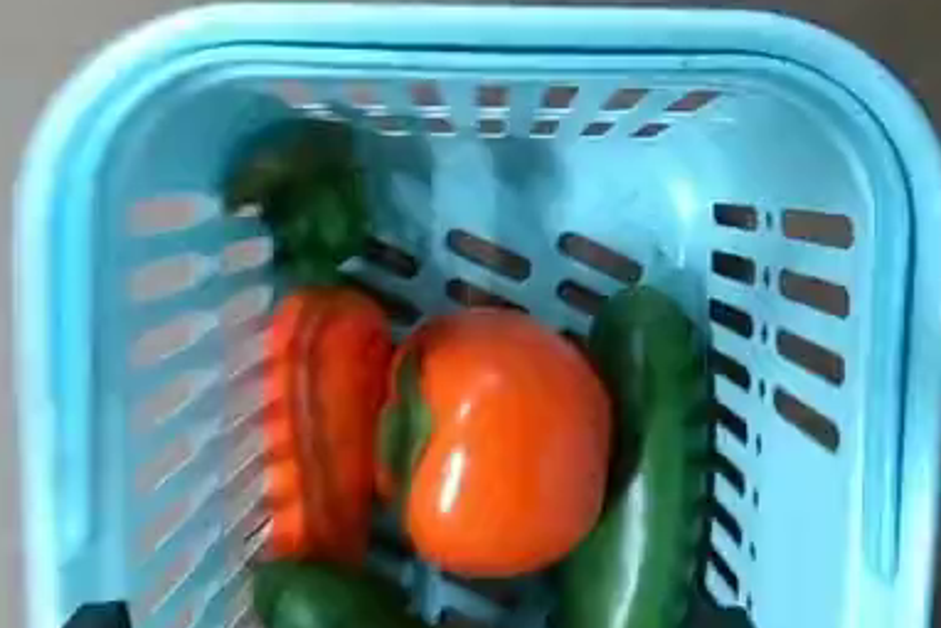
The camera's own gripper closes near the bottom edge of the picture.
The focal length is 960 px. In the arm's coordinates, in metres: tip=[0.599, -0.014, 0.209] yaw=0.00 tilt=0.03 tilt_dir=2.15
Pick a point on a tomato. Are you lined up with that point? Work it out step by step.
Tomato: at (496, 424)
Spot straight below the gripper: (454, 426)
Offset right in the picture ≈ 0.012 m
Offset up in the picture ≈ 0.000 m
Picture right, in the arm's axes = (cos(yaw), sin(yaw)) = (cos(0.00), sin(0.00)) = (1.000, 0.000)
Picture up, in the arm's axes = (-sin(yaw), cos(yaw)) = (0.000, 1.000)
Move = offset right × picture right + offset up × picture up = 0.012 × (1.000, 0.000) + 0.000 × (0.000, 1.000) = (0.012, 0.000) m
Target = tip + move = (0.599, -0.014) + (0.012, 0.000) = (0.611, -0.014) m
Distance to move = √(0.012² + 0.000²) = 0.012 m
Lined up (within 0.02 m)? 0.012 < 0.02, so yes
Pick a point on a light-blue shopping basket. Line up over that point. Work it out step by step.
Light-blue shopping basket: at (735, 163)
Spot straight below the gripper: (454, 426)
Offset right in the picture ≈ 0.086 m
Offset up in the picture ≈ 0.077 m
Picture right, in the arm's axes = (cos(yaw), sin(yaw)) = (cos(0.00), sin(0.00)) = (1.000, 0.000)
Picture up, in the arm's axes = (-sin(yaw), cos(yaw)) = (0.000, 1.000)
Move = offset right × picture right + offset up × picture up = 0.086 × (1.000, 0.000) + 0.077 × (0.000, 1.000) = (0.086, 0.077) m
Target = tip + move = (0.599, -0.014) + (0.086, 0.077) = (0.685, 0.063) m
Distance to move = √(0.086² + 0.077²) = 0.115 m
Lined up before moving (within 0.02 m)? 0.115 ≥ 0.02, so no
